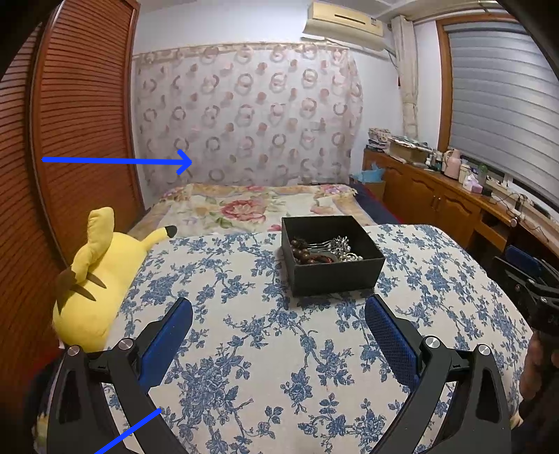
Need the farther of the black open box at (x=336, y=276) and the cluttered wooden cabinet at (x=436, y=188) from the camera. cluttered wooden cabinet
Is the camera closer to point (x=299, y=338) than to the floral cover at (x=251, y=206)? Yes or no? Yes
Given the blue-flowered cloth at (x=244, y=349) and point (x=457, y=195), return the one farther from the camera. point (x=457, y=195)
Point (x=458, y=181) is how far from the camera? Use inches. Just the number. 47.6
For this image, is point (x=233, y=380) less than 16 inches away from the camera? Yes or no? Yes
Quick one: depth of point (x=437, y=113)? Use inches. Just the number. 54.1
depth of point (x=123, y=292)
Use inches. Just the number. 17.6
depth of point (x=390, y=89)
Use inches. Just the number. 69.5
